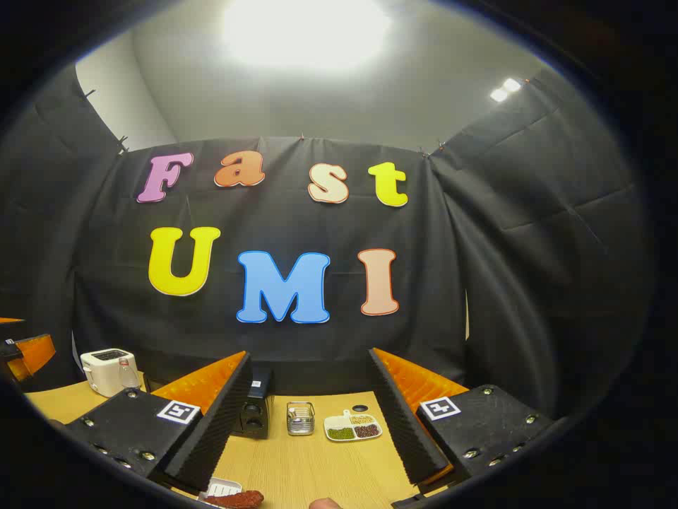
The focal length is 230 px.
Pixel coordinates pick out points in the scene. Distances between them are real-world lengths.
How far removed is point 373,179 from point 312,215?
1.139 feet

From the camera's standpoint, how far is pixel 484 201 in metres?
0.74

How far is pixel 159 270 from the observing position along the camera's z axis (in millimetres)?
674

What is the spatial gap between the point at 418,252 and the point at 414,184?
36.9cm

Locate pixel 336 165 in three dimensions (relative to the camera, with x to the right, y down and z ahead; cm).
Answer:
(0.0, -44.6, 93.4)

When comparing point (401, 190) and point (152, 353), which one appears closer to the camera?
point (152, 353)

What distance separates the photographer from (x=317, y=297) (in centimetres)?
75.9

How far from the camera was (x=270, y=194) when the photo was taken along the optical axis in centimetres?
83.5

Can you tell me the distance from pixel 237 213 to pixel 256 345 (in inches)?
22.21

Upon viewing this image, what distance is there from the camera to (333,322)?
29.63 inches

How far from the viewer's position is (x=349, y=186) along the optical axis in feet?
2.98

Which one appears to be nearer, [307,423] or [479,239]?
[307,423]

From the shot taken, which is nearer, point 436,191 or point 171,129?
point 436,191

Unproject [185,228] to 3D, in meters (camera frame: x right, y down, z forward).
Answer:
(-0.604, -0.122, 0.740)

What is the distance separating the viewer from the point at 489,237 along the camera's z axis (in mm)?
722

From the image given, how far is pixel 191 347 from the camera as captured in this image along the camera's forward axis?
631 millimetres

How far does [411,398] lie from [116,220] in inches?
47.64
